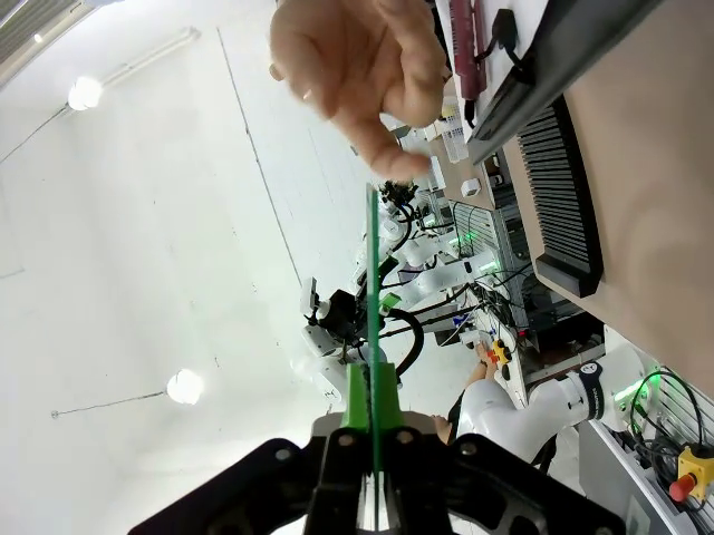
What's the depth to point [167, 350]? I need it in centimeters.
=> 421.2 cm.
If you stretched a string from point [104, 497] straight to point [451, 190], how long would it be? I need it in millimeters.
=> 4042 mm.
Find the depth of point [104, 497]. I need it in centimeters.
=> 289.6 cm.
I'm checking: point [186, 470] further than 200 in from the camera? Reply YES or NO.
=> NO.
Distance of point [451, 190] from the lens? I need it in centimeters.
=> 220.6 cm.
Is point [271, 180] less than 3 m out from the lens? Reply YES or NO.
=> NO.
